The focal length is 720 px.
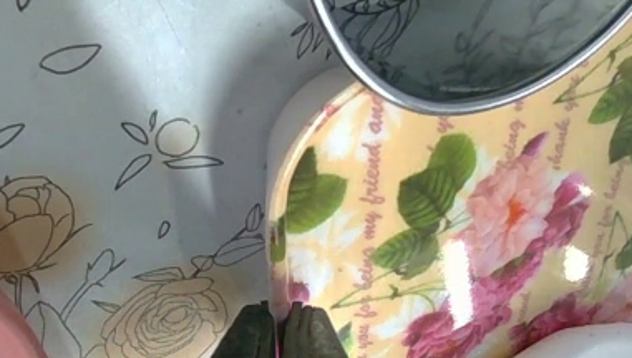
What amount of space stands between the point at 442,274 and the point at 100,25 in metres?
0.104

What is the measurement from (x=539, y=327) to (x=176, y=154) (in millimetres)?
139

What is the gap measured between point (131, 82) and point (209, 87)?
0.044 feet

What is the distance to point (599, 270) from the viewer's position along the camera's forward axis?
0.705 ft

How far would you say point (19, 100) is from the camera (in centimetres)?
10.6

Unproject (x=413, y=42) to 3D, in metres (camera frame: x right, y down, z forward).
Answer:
(0.018, -0.025, 0.132)

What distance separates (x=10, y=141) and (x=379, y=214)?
76 mm

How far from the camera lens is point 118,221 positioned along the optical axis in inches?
4.94

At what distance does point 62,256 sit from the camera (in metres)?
0.123

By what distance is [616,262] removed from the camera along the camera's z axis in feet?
0.716

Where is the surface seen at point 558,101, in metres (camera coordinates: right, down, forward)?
(0.054, -0.017, 0.163)

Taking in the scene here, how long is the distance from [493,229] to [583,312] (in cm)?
7.1

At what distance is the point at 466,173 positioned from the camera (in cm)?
16.0

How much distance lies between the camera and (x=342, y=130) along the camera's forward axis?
0.445ft

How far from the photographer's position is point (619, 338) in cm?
23.0

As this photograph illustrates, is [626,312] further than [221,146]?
Yes

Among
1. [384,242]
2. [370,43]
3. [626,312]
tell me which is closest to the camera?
[370,43]

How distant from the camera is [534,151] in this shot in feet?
0.551

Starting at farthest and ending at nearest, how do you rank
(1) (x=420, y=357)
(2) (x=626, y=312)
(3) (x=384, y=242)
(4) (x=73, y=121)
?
(2) (x=626, y=312) → (1) (x=420, y=357) → (3) (x=384, y=242) → (4) (x=73, y=121)

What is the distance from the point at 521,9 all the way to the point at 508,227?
72 mm

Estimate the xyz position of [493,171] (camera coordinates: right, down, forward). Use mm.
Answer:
(40, -1, 164)

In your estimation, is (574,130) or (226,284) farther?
(574,130)

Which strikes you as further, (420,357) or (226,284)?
(420,357)
